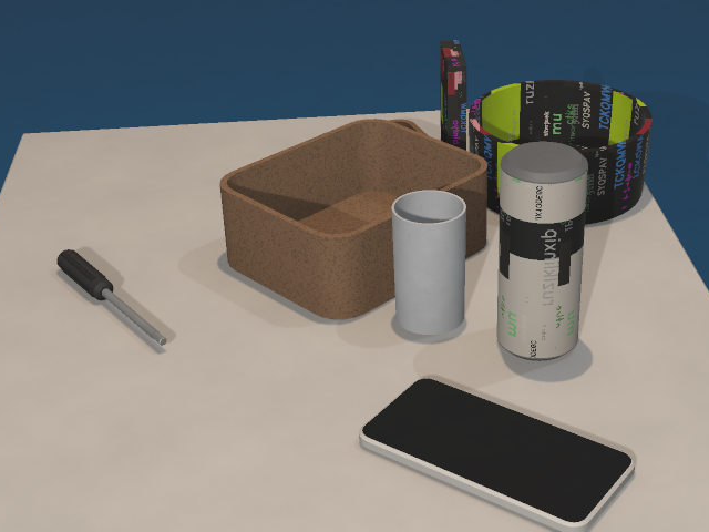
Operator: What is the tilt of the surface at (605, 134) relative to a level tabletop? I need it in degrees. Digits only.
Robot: 86
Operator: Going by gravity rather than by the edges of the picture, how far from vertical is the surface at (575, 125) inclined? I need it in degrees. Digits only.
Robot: 3
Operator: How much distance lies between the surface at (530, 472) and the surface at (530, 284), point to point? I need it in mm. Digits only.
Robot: 129
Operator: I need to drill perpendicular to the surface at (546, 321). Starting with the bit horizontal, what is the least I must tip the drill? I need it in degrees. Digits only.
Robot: 0
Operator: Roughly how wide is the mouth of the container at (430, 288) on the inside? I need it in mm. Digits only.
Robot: 45
